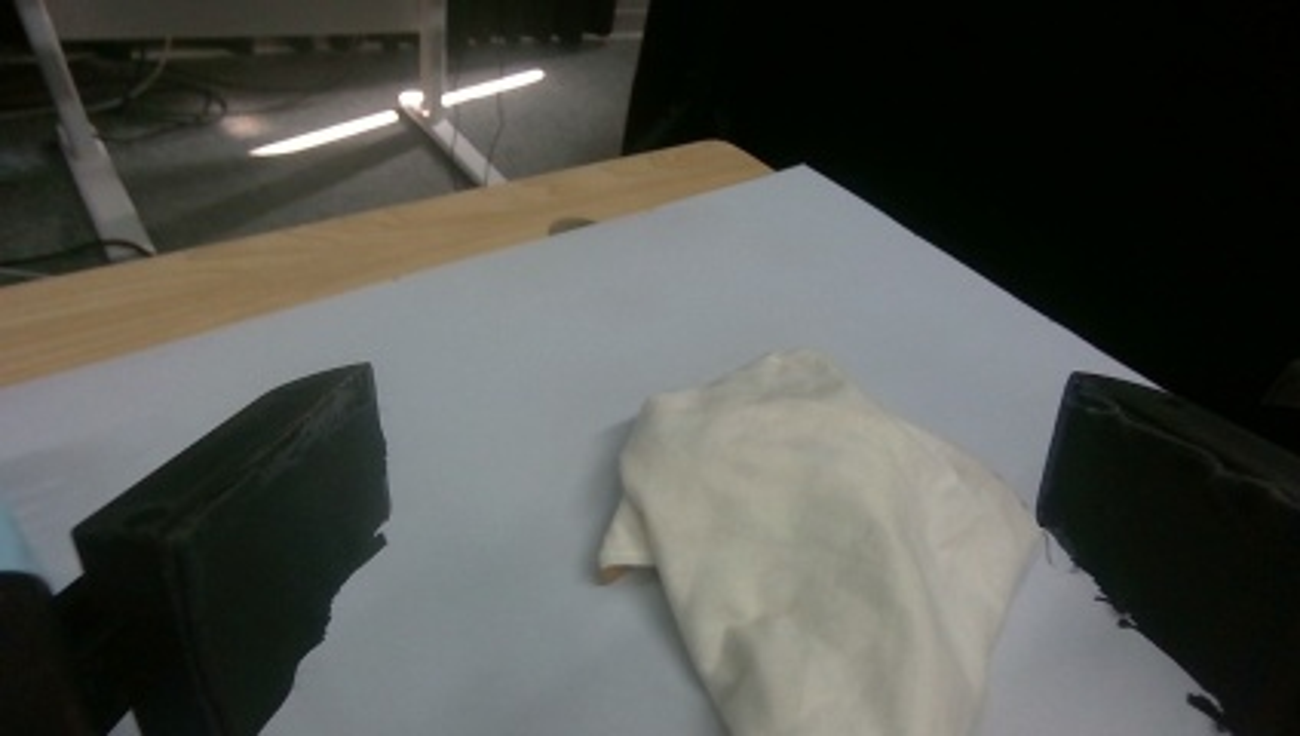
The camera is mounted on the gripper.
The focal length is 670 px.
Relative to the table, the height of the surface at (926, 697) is 41 mm.
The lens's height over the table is 250 mm.
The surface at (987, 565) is 18 mm above the table.
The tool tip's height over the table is 170 mm.
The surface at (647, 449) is 32 mm above the table.
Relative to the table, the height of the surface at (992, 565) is 17 mm.
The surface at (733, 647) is 16 mm above the table.
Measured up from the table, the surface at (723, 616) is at 18 mm.
